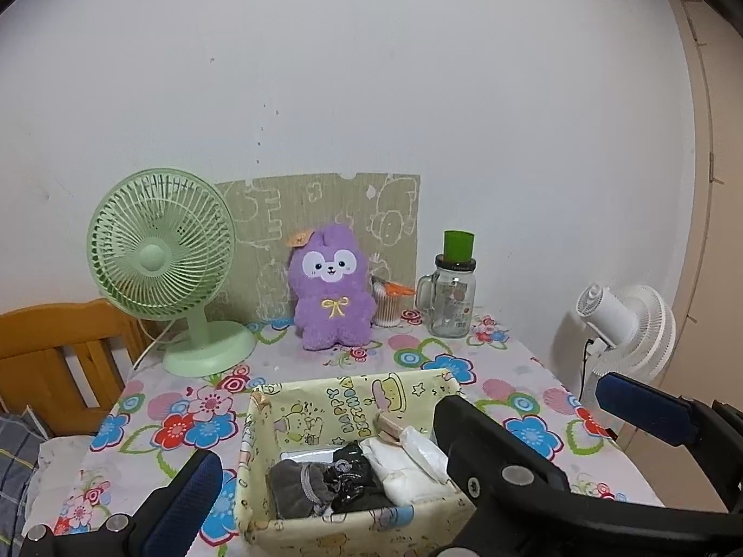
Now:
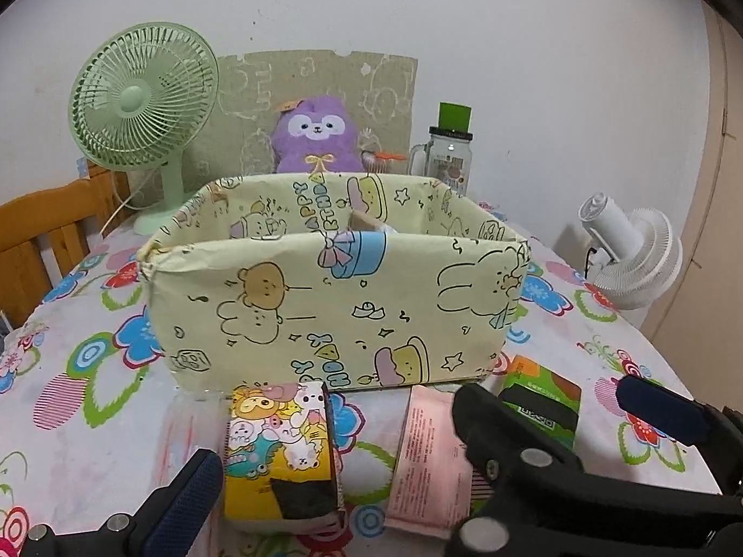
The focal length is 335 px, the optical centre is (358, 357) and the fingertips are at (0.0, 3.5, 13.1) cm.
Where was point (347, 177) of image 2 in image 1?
[371, 380]
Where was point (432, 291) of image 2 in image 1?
[444, 524]
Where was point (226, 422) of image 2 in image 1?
out of view
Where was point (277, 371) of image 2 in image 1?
out of view
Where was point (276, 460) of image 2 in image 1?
out of view
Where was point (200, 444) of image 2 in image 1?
out of view
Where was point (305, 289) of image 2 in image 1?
[360, 538]
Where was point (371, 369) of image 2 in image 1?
out of view
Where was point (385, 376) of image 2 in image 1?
out of view
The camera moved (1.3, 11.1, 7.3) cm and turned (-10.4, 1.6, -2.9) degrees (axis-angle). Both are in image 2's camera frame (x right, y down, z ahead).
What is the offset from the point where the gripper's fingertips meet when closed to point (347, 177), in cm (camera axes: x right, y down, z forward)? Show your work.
Same point in image 1: (371, 380)
Lens distortion: too large to triangulate
Depth ≈ 24.4 cm
Right of the camera ≈ -0.9 cm
Down from the camera ≈ -14.6 cm
From the fingertips = (right, down, depth) − fingertips = (-0.9, -14.6, 24.4) − (0.0, 3.5, 13.1) = (-0.9, -18.1, 11.3) cm
Is that point where the fingertips would close? no
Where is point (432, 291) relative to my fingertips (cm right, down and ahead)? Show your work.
Same point in image 1: (444, 524)
Lens distortion: too large to triangulate
Depth ≈ 15.3 cm
Right of the camera = (x − centre x) × depth / focal length = (432 − 358) × 15.3 / 335 = 3.4 cm
Down from the camera = (y − centre y) × depth / focal length = (291 − 357) × 15.3 / 335 = -3.0 cm
From the fingertips = (right, down, depth) − fingertips = (3.4, -3.0, 15.3) − (0.0, 3.5, 13.1) = (3.4, -6.5, 2.2) cm
Is that point where the fingertips would close? no
